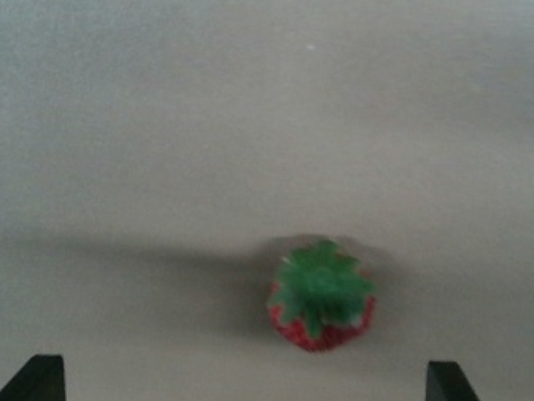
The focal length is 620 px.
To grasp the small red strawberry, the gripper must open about 1.2 inches.
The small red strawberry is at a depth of 7.3 inches.
